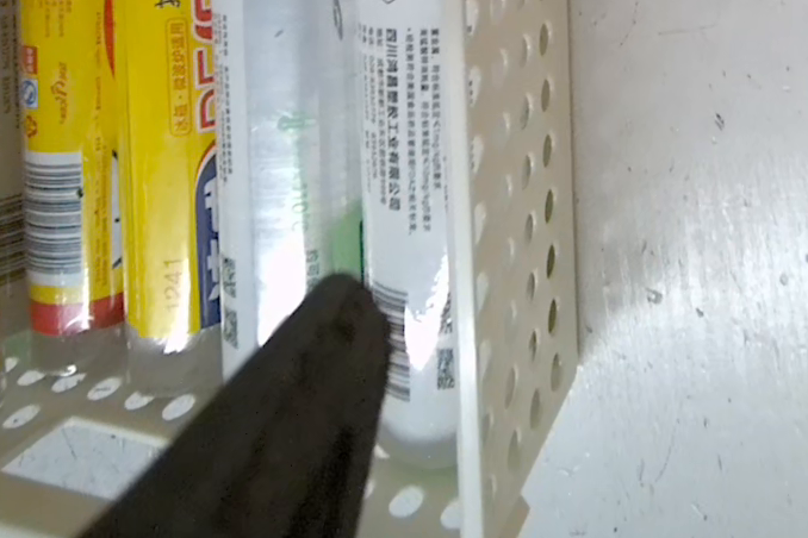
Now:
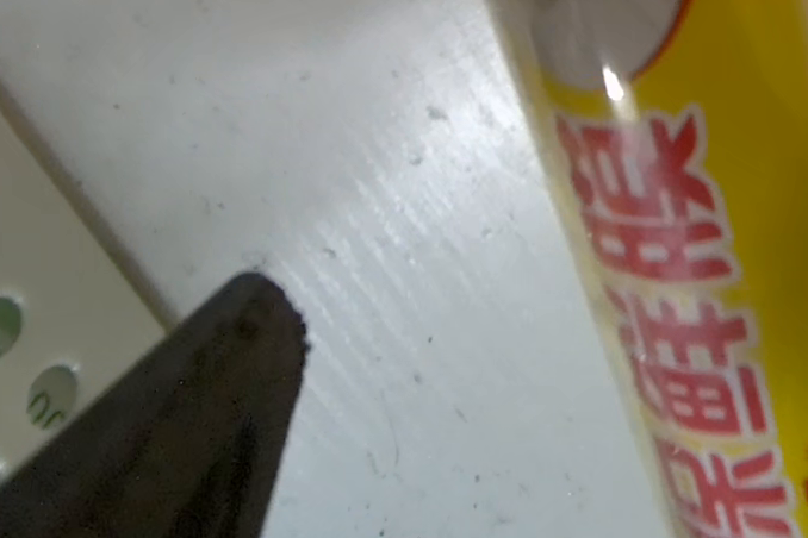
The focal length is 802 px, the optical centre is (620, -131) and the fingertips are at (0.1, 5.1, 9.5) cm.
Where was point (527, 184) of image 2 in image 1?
out of view
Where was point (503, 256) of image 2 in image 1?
[806, 367]
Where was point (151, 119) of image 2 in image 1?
[644, 185]
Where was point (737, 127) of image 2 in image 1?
out of view
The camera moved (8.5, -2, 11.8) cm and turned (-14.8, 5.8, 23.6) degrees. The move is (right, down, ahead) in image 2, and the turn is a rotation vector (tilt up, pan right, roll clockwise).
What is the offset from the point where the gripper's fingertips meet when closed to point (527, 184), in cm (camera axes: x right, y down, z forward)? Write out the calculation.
Match in image 1: out of view, so can't triangulate
Estimated depth ≈ 13.6 cm
Right of the camera ≈ -1.6 cm
Down from the camera ≈ 5.0 cm
Offset = (right, down, depth) - fingertips = (-1.6, 5.0, 13.6) - (0.1, 5.1, 9.5) = (-1.7, -0.1, 4.1) cm
Between the fingers? no
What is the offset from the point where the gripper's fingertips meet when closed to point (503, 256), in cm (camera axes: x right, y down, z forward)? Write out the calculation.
Match in image 1: (806, 367)
Lens distortion: small
With the camera's turn undone = (806, 367) rotated by (14.8, -5.8, -23.6) degrees = (831, 29)
Disparity in x = 831 - 503 = 328 px
Pixels from centre = 831 - 620 = 211 px
Depth = (focal length · move right - pixels from centre · move ahead) / disparity = (802 · 8.5 - 211 · 11.8) / 328 = (6817 - 2489.8) / 328 = 4327.2 / 328 = 13.2 cm
Right of the camera ≈ -1.9 cm
Down from the camera ≈ 6.0 cm
Offset = (right, down, depth) - fingertips = (-1.9, 6.0, 13.2) - (0.1, 5.1, 9.5) = (-2.0, 0.9, 3.7) cm
Between the fingers? no
